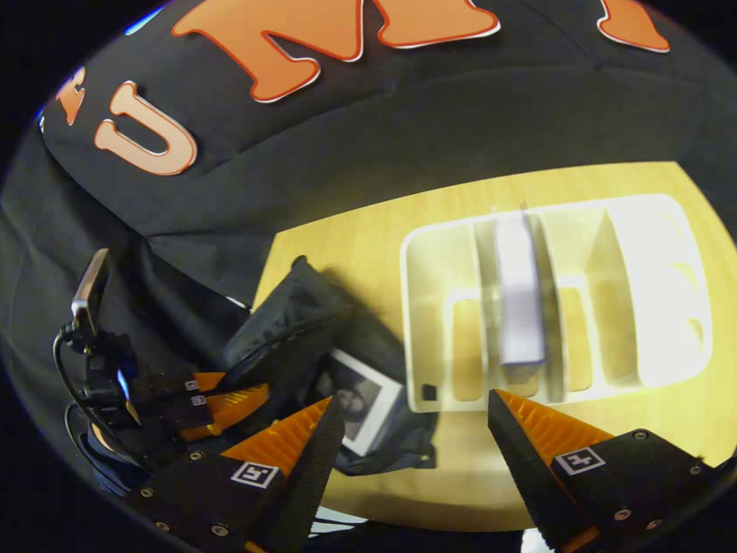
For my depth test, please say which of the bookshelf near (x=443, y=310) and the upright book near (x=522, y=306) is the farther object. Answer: The bookshelf.
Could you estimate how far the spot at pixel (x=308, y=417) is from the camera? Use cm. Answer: 11.8 centimetres.
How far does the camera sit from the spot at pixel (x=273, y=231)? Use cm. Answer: 79.9 centimetres.
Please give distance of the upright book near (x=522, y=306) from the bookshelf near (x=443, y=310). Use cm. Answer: 24.9 centimetres.
